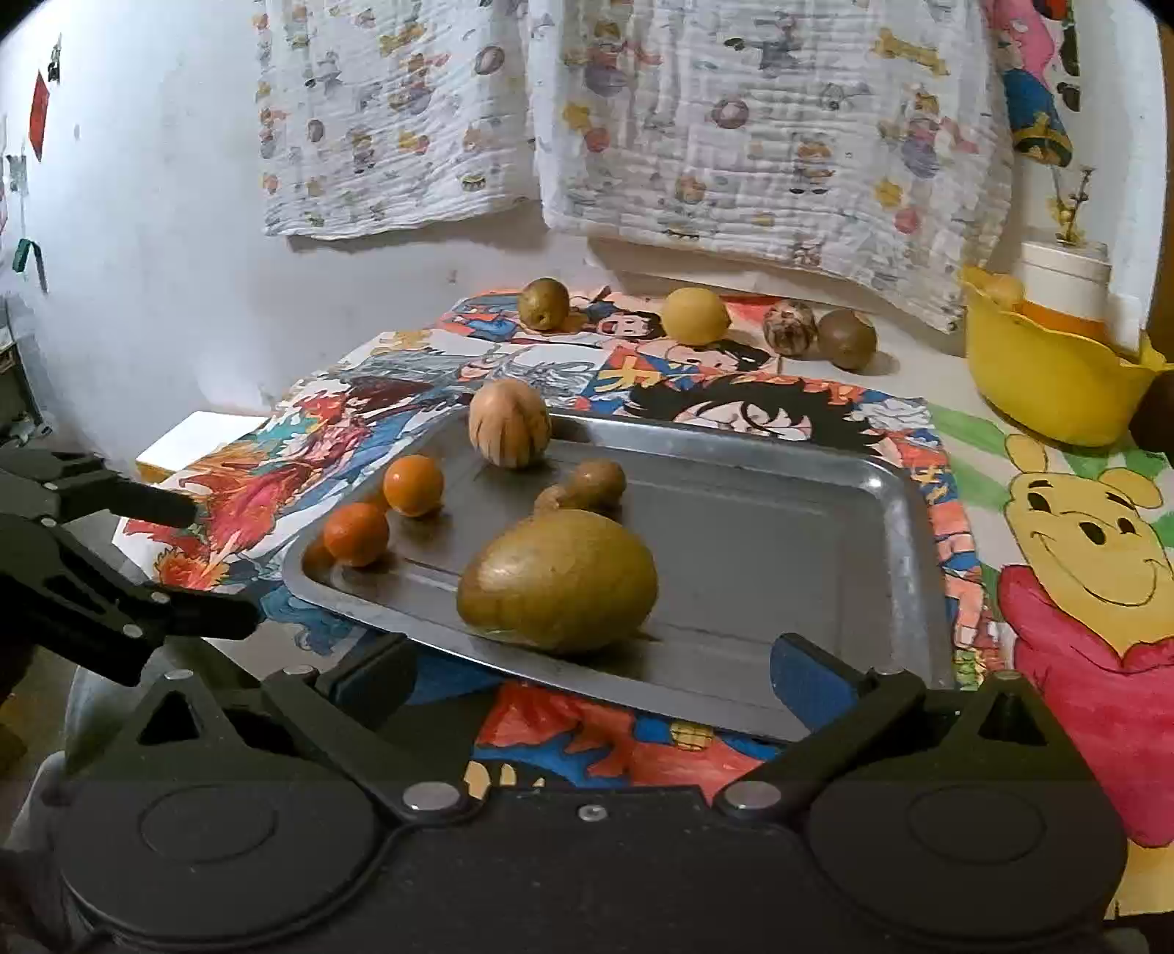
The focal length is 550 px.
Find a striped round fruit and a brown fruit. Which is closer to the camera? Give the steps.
Striped round fruit: at (511, 424), depth ≈ 30.7 cm
Brown fruit: at (544, 303), depth ≈ 50.7 cm
Compare the depths: 30.7 < 50.7
Answer: striped round fruit
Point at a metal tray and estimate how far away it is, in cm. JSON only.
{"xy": [778, 536], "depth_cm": 26.7}
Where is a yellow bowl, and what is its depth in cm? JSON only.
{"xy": [1057, 375], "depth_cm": 28.3}
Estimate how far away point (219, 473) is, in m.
0.340
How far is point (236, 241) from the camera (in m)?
0.752
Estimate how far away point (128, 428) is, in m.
1.383
